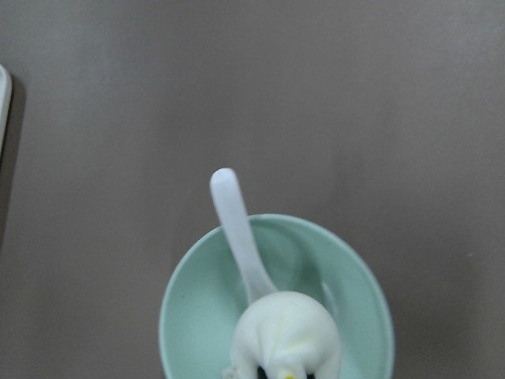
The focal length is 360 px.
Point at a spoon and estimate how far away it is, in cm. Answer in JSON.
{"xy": [248, 262], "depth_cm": 23.0}
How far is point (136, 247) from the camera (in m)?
0.300
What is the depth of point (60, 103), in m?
0.357
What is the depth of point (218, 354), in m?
0.238
